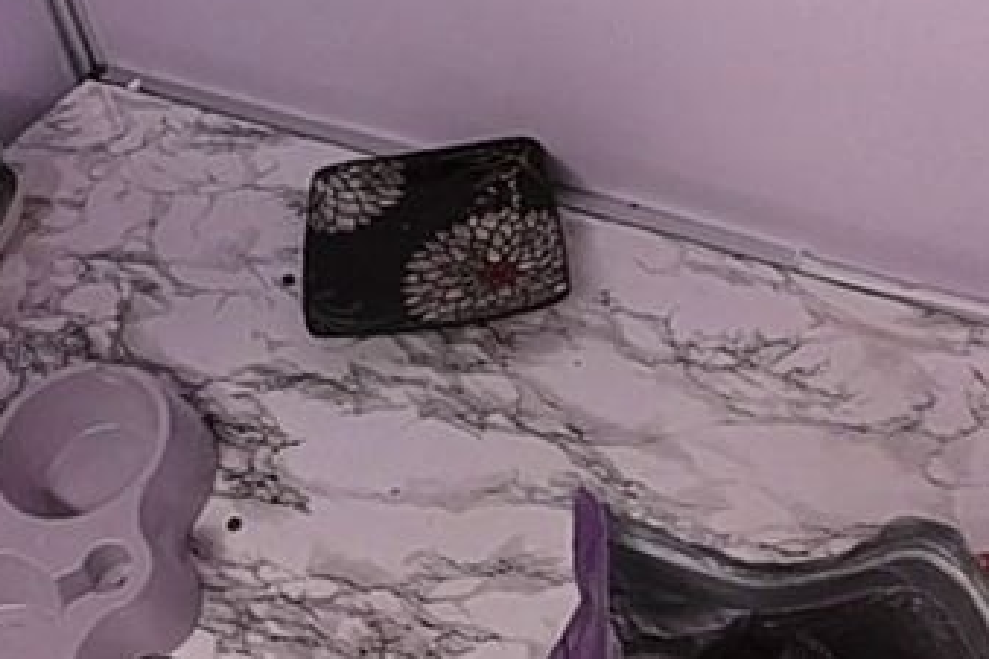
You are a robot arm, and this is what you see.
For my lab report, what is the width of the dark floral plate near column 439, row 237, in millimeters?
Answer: About 194 millimeters, judging by the image.
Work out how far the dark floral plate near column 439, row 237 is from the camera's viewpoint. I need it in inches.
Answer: About 30.7 inches.
